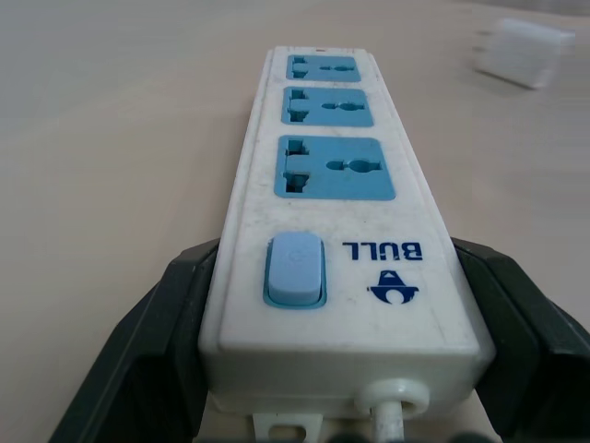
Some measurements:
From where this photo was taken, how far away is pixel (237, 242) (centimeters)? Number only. 8
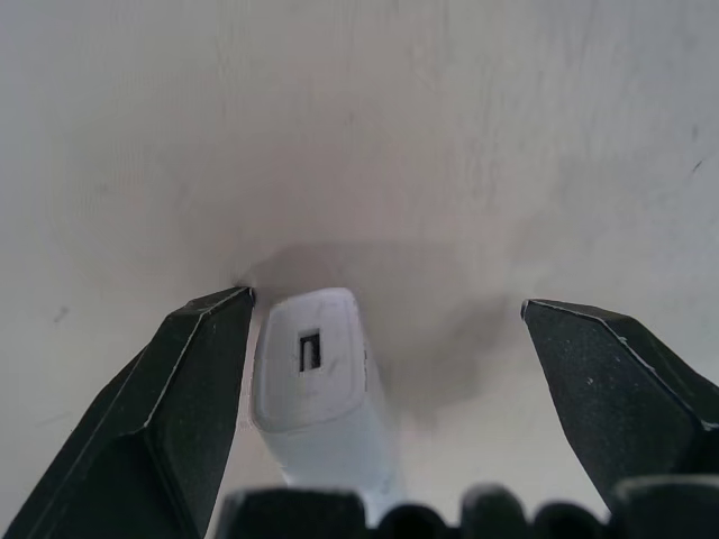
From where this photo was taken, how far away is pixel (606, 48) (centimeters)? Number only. 8
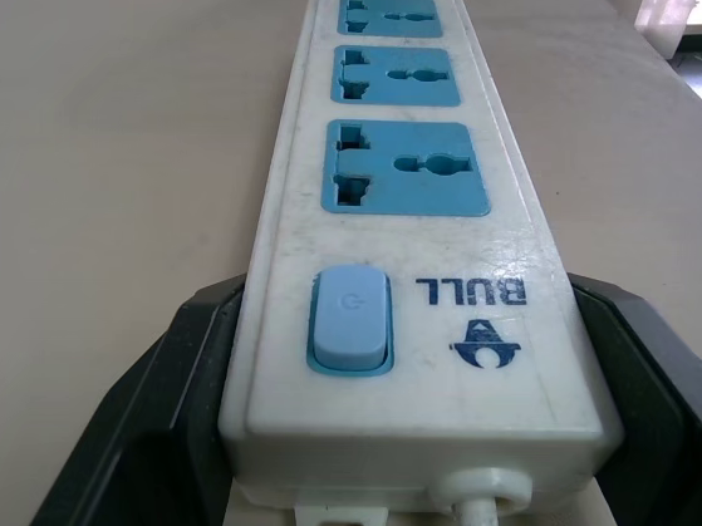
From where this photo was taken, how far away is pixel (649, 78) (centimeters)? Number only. 19
